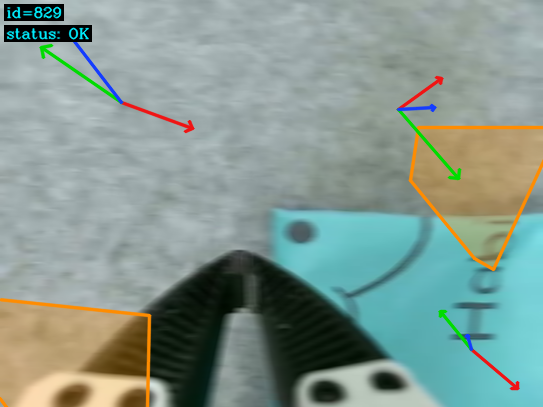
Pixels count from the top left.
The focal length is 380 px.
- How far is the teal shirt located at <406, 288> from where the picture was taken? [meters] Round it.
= 0.15
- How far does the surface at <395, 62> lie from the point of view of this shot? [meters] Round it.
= 0.17
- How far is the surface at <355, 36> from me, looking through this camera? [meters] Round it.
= 0.17
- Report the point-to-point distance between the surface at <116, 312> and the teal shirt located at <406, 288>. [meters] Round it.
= 0.12
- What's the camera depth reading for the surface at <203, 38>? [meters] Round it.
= 0.16
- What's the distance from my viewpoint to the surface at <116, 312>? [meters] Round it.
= 0.16
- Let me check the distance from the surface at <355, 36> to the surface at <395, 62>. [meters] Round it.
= 0.02
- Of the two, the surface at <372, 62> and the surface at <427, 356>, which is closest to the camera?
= surface at <427, 356>
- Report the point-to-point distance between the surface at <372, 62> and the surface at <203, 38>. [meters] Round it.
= 0.07
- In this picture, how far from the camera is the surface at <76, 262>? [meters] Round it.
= 0.16
